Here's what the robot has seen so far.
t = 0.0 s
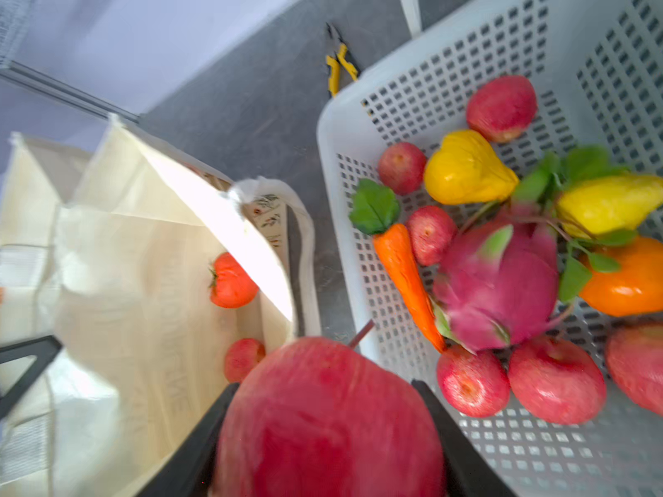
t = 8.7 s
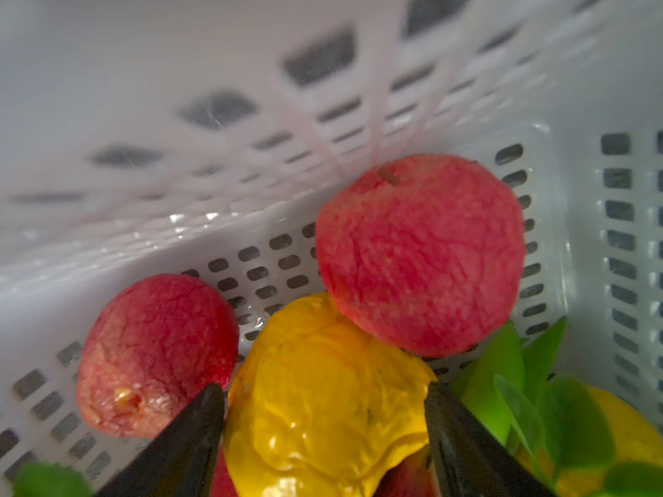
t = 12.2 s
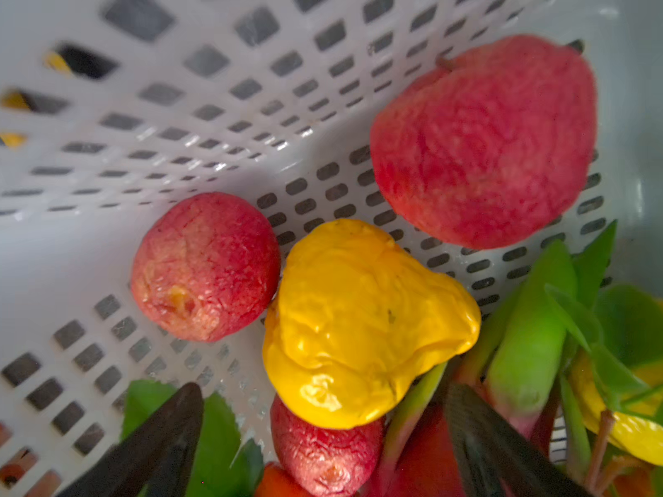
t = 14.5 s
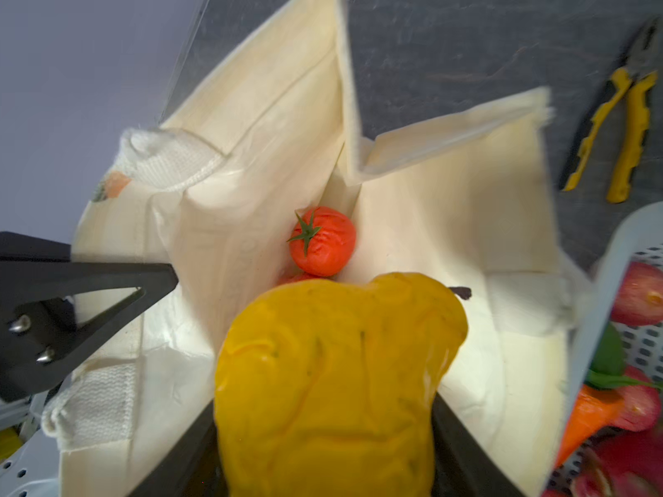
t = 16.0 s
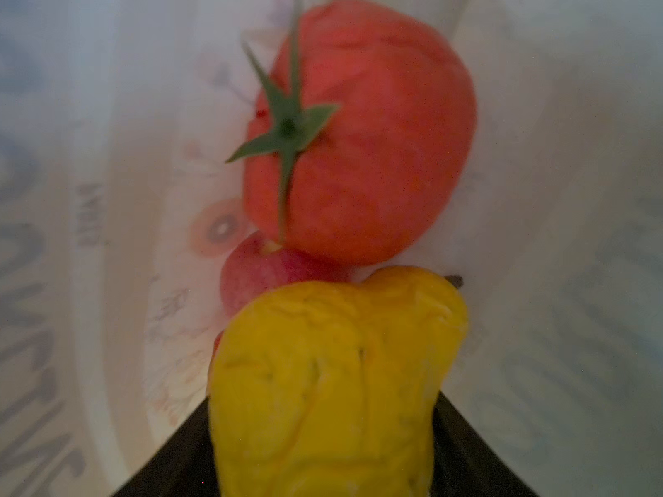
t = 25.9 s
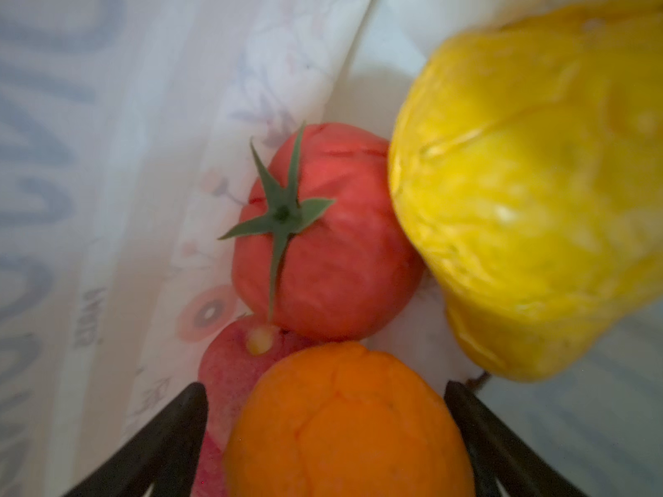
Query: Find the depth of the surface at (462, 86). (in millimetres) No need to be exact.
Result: 62 millimeters
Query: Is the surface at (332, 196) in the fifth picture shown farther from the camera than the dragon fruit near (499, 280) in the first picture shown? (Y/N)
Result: N
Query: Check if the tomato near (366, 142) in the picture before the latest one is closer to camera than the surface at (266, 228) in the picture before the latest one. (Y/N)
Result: Y
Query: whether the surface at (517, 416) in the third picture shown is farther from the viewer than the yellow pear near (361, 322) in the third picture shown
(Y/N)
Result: Y
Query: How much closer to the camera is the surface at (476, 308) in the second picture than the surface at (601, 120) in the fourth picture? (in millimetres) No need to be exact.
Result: 226 millimeters
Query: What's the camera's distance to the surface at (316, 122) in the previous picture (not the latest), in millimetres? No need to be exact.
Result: 71 millimeters
